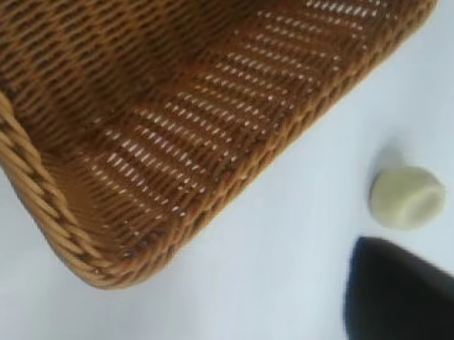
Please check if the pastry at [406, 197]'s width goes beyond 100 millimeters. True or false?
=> false
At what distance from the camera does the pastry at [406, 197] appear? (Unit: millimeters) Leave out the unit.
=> 530
